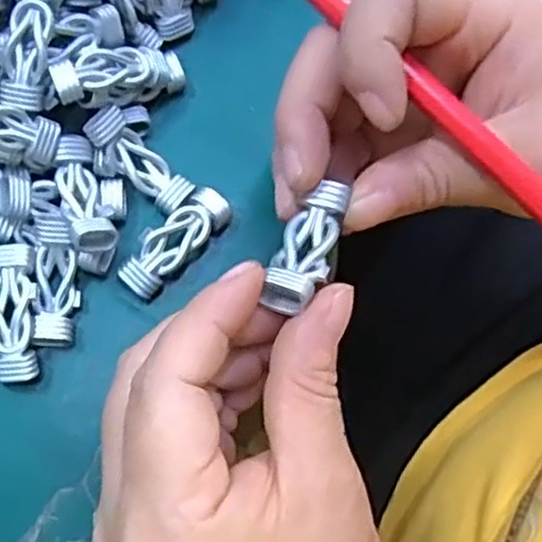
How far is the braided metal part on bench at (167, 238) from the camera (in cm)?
25.4
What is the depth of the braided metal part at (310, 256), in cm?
20.6
